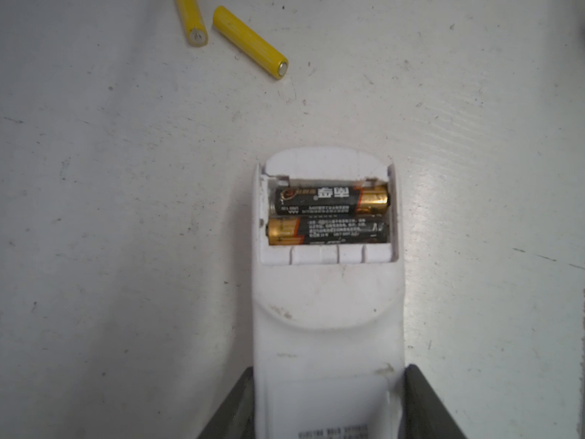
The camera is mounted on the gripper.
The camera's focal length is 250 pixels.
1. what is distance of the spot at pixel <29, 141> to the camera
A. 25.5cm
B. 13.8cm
B
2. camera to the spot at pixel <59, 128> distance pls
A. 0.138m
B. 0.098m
A
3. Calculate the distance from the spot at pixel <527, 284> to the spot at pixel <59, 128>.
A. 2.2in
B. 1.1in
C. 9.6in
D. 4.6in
C
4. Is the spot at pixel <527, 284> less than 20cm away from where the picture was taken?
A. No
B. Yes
B
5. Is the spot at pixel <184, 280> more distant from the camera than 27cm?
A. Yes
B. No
B
